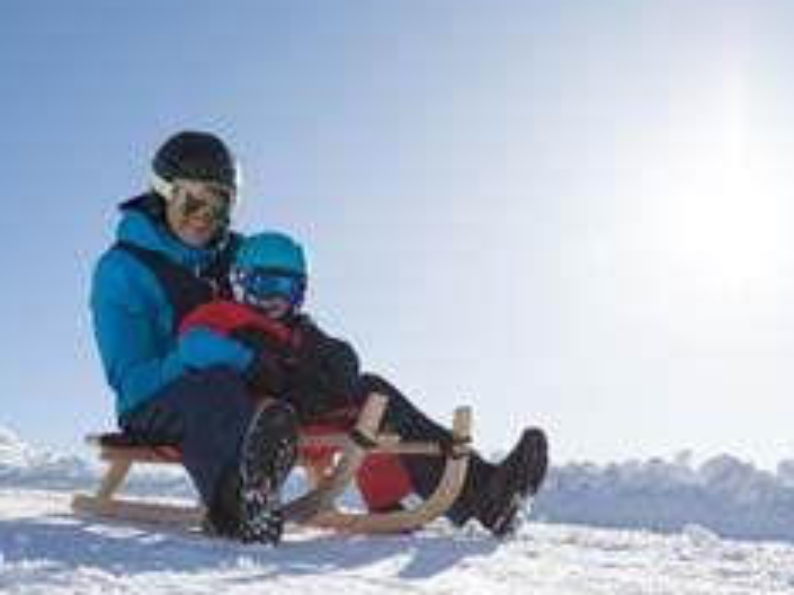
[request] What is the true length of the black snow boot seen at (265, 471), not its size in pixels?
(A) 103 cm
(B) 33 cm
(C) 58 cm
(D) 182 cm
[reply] (B) 33 cm
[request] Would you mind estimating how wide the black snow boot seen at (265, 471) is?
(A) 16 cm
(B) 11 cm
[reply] (B) 11 cm
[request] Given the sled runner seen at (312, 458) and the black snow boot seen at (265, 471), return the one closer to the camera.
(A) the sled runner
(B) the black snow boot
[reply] (B) the black snow boot
